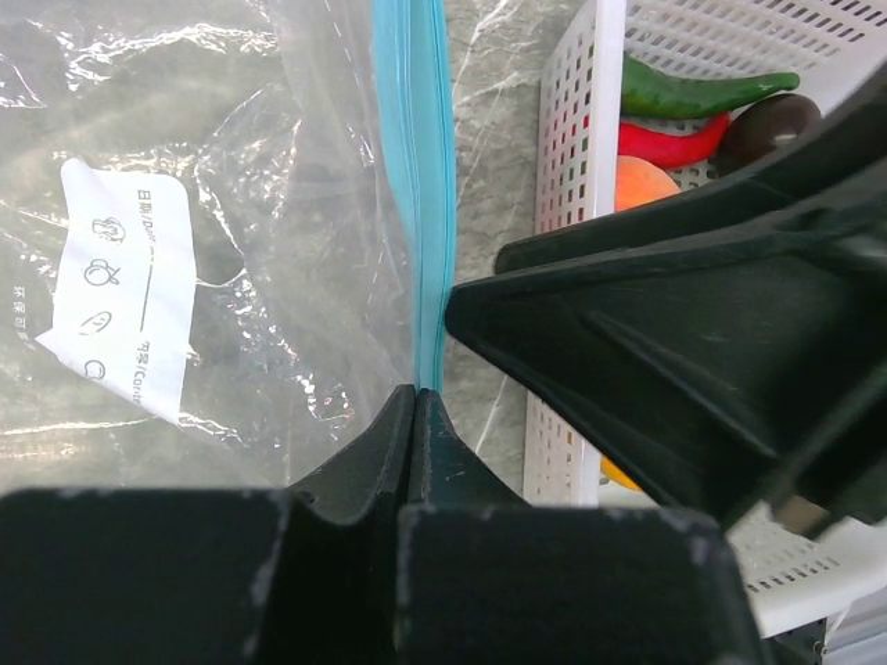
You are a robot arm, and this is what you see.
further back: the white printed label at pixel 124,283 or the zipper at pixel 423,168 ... the white printed label
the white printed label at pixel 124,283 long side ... 4 inches
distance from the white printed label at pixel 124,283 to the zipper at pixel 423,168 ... 7 inches
